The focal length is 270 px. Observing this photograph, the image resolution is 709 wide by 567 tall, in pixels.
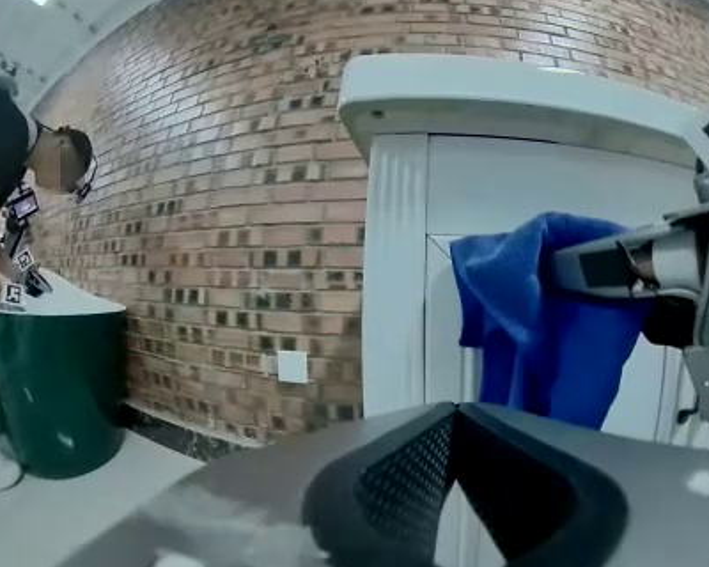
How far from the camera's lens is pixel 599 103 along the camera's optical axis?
121 millimetres

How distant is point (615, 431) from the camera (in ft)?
0.508

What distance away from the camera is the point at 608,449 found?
4.6 centimetres

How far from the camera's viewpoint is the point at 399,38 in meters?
0.695

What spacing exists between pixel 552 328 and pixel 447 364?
3.53 inches

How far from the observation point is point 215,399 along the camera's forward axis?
0.867 metres

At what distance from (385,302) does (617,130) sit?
246 mm

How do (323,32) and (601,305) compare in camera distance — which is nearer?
(601,305)

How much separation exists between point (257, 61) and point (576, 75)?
3.723 feet

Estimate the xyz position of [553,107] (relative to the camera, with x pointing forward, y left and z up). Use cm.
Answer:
(13.5, -13.6, 13.3)

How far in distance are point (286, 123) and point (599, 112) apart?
2.866 feet

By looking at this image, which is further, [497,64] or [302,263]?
[302,263]

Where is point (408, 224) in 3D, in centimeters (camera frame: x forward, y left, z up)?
(21.1, -4.2, 4.8)

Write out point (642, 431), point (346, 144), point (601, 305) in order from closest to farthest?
point (601, 305) → point (642, 431) → point (346, 144)

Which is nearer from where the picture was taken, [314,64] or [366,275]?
[366,275]

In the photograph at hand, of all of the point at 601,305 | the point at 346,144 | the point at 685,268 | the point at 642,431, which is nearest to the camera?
the point at 685,268

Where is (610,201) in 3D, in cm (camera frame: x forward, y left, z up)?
(15.6, -21.8, 7.4)

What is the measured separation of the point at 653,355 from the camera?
0.145m

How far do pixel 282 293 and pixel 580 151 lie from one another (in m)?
0.749

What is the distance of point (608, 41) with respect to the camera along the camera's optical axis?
453 millimetres

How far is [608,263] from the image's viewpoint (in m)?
0.093

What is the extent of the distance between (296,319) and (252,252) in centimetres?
24.1

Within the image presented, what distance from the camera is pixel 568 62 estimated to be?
0.519 meters
